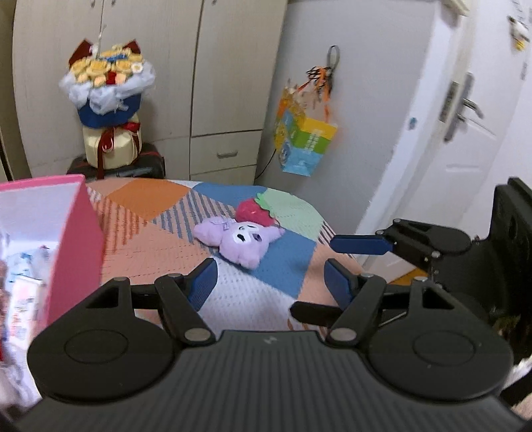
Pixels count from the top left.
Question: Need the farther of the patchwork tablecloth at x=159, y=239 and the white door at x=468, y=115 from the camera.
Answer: white door

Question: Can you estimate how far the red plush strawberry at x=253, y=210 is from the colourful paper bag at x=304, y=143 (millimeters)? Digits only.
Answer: 408

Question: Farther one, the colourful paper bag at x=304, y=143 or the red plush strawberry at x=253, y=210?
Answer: colourful paper bag

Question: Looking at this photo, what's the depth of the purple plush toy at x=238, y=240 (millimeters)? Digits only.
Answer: 304

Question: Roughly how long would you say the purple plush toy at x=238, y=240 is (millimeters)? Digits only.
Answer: 101

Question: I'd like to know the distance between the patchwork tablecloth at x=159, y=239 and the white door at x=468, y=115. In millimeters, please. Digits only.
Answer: 854

